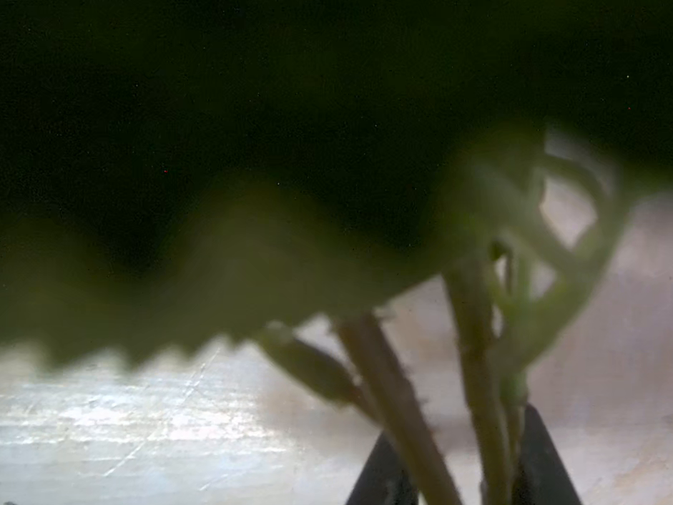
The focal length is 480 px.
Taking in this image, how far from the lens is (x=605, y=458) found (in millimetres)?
256

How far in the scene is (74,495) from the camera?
16.9 centimetres

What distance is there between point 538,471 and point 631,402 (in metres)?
0.224

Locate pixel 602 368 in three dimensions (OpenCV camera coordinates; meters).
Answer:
(0.137, 0.057, 0.234)

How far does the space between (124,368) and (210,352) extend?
22mm

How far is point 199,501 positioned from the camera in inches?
7.20

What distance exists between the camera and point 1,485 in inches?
6.39

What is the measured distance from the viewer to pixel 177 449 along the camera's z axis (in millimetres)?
174

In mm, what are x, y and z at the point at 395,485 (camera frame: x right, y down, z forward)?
(10, 33, 80)

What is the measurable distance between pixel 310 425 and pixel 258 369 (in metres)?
0.030

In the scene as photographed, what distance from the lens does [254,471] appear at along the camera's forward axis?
0.186 meters

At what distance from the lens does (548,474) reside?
75 millimetres

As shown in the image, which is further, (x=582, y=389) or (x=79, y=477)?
(x=582, y=389)

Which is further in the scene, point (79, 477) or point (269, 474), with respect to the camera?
point (269, 474)

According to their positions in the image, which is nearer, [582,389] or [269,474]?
[269,474]

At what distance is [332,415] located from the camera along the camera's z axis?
0.621 ft

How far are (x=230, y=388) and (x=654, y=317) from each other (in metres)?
0.213
